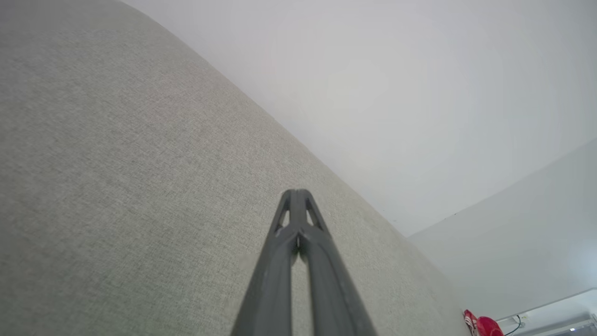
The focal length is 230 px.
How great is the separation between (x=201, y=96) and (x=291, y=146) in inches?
6.16

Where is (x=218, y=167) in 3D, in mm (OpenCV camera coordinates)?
(-80, 8, 236)

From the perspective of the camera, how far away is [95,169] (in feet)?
0.515

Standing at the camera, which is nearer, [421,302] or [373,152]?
[421,302]

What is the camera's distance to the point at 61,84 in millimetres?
180

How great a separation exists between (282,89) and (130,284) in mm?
489

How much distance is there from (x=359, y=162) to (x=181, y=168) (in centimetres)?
54.4

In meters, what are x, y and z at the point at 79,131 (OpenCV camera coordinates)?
(-0.162, -0.021, 0.166)

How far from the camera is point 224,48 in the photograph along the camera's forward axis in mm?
503

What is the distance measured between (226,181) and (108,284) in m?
0.121

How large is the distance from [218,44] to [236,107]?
0.789 feet

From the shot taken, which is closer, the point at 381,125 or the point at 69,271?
the point at 69,271

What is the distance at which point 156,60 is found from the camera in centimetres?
29.4

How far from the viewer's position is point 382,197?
2.435 feet

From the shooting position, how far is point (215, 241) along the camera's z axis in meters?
0.184

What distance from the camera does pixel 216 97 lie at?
1.068ft

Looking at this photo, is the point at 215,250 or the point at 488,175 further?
the point at 488,175

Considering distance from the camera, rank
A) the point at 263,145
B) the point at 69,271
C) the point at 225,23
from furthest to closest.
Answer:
the point at 225,23 → the point at 263,145 → the point at 69,271

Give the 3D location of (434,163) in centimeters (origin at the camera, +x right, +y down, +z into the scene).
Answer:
(40.9, 1.2, 66.7)

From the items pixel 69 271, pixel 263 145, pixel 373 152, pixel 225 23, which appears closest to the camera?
pixel 69 271

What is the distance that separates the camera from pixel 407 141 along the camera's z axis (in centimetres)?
62.5

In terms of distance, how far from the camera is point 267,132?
363 mm

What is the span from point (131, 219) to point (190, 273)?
0.055 meters
